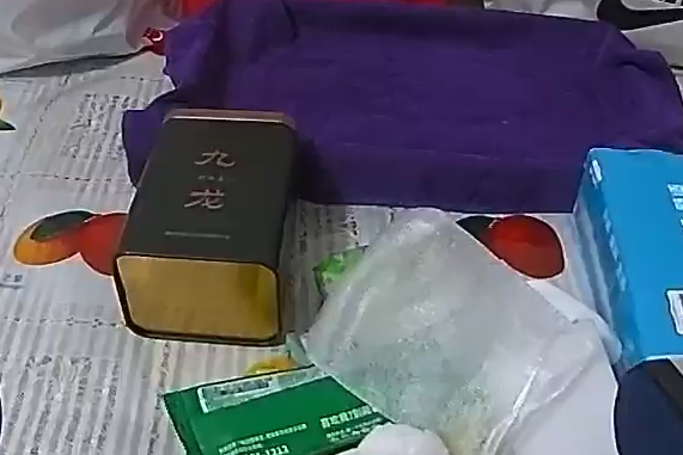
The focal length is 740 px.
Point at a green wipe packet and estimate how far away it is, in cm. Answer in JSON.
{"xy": [269, 425], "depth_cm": 28.8}
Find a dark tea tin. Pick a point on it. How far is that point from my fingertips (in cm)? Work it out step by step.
Where the fingertips would meet: at (308, 346), depth ≈ 13.1 cm
Dark tea tin: at (209, 240), depth ≈ 33.8 cm
Forward = object depth - fingertip depth = 33.8 - 13.1 = 20.7 cm
Right of the fingertips ≈ -4.6 cm
Down from the fingertips ≈ 0.5 cm
Total distance = √(forward² + right² + down²) = √(20.7² + (-4.6)² + 0.5²) = 21.2 cm
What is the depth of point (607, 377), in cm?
26.9
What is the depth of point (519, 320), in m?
0.281
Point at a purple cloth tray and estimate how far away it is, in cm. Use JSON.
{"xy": [419, 91], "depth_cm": 54.9}
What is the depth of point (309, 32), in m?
0.607
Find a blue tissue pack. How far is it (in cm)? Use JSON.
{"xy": [682, 270], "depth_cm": 32.4}
